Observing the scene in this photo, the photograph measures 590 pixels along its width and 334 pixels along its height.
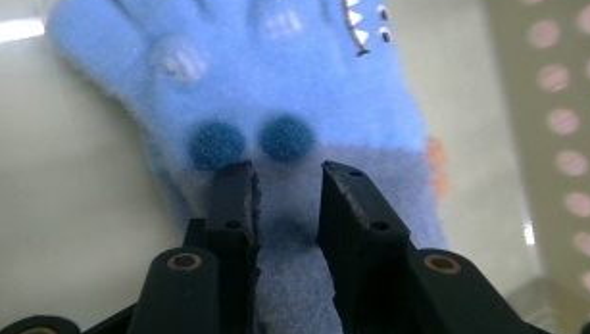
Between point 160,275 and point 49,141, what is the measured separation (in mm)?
82

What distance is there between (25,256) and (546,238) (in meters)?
0.18

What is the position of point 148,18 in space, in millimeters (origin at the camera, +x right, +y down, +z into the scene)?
(-38, -39, 105)

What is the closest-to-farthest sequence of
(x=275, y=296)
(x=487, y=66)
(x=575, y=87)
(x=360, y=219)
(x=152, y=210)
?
(x=360, y=219) → (x=275, y=296) → (x=152, y=210) → (x=575, y=87) → (x=487, y=66)

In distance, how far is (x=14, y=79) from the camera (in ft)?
0.35

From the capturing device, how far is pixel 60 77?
0.11 meters

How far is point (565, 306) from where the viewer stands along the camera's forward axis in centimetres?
17.2

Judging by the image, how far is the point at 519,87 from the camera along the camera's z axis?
0.529 ft

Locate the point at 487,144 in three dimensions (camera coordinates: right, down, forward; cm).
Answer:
(7.3, -0.8, 16.8)

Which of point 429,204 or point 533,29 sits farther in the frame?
point 533,29

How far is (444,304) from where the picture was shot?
5.0 centimetres

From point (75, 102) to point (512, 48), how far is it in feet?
0.49

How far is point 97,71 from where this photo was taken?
10.3 centimetres

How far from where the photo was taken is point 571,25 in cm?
14.0

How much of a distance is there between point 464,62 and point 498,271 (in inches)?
3.27

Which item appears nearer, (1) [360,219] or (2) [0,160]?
(1) [360,219]

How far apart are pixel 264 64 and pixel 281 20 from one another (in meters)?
0.01

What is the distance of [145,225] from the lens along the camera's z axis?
4.82 inches

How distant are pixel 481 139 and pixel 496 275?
5.5cm

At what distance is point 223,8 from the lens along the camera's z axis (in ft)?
0.36

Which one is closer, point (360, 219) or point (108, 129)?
point (360, 219)

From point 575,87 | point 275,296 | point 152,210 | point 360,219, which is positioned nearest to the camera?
point 360,219

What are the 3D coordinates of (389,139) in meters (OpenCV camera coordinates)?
(0.026, -0.008, 0.120)
